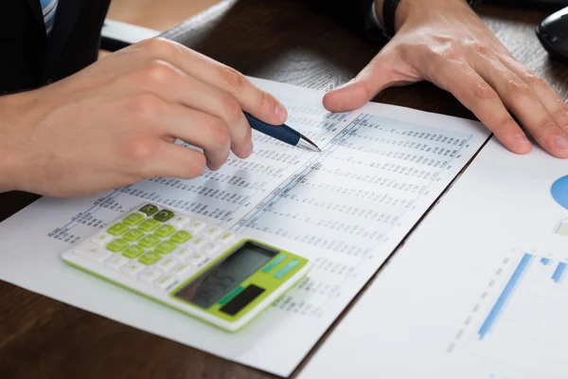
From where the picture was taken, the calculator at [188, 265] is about 573 millimeters away.
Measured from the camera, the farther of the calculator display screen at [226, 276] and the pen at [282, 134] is the pen.
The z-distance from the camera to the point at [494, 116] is 711 millimeters.
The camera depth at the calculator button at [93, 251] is 589 millimeters.
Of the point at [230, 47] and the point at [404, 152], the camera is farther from the point at [230, 47].
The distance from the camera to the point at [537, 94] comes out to 726 millimeters.
